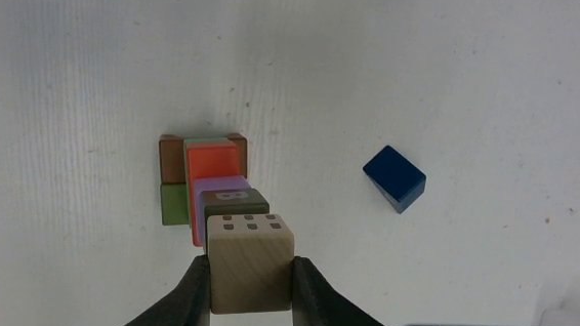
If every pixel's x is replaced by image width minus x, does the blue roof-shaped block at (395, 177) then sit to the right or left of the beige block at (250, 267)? left
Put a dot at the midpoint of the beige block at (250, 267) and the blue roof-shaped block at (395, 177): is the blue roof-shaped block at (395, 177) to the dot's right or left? right
